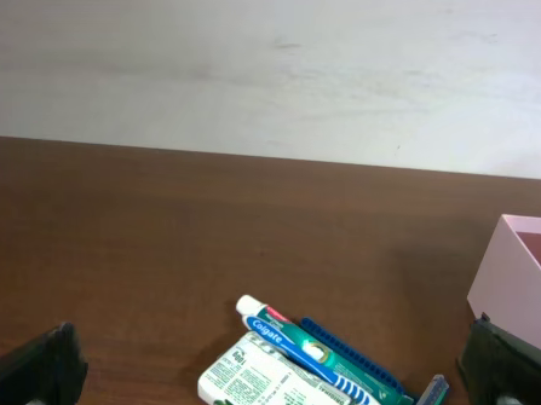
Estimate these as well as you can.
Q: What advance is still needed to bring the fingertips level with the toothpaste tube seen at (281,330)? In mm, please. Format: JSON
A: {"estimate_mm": 151}
